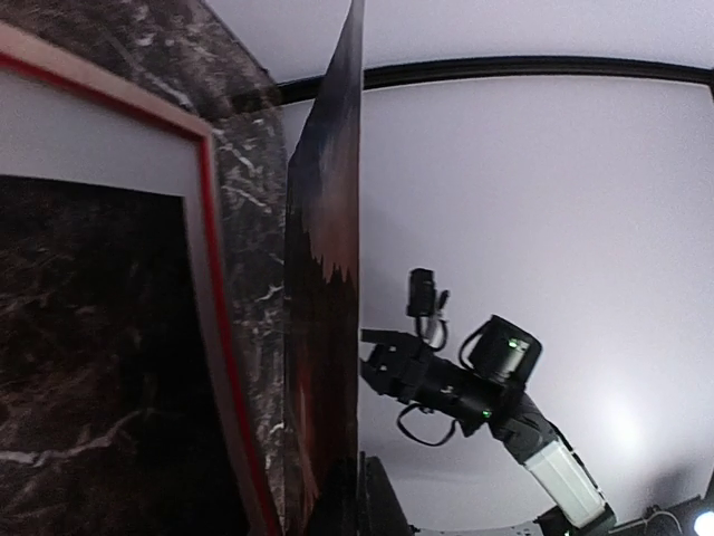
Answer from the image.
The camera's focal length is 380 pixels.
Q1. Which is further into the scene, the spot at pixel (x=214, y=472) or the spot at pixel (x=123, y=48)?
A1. The spot at pixel (x=214, y=472).

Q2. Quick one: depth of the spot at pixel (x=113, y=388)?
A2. 18.7 cm.

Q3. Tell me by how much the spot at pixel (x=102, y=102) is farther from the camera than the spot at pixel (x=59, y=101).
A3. 2.5 cm.

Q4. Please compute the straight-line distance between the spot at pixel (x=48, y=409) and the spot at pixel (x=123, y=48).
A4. 23.5 cm.

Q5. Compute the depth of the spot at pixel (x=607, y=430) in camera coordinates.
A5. 60.2 cm.

